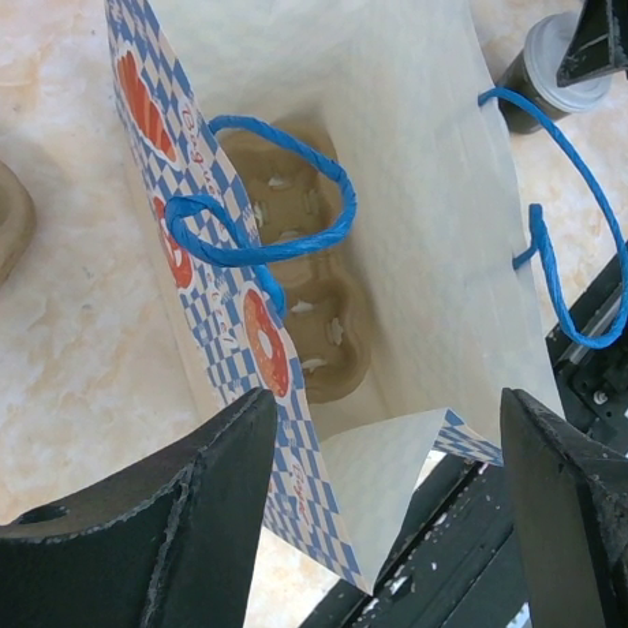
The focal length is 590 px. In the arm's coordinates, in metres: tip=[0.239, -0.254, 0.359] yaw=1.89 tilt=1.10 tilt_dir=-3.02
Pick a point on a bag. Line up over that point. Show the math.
Bag: at (350, 68)
Where the gripper would land: (231, 433)
Offset right in the picture ≈ 0.047 m
Offset up in the picture ≈ 0.233 m
Picture right, in the arm's axes = (cos(yaw), sin(yaw)) = (cos(1.89), sin(1.89)) = (-0.314, 0.949)
Picture up, in the arm's axes = (-sin(yaw), cos(yaw)) = (-0.949, -0.314)
Move = offset right * picture right + offset up * picture up = 0.047 * (-0.314, 0.949) + 0.233 * (-0.949, -0.314) = (-0.236, -0.029) m
Target = tip + move = (0.239, -0.254) + (-0.236, -0.029) = (0.003, -0.283) m
Distance to move = sqrt((-0.236)^2 + (-0.029)^2) = 0.238 m
Lined up before moving (within 0.02 m)? 0.238 >= 0.02, so no
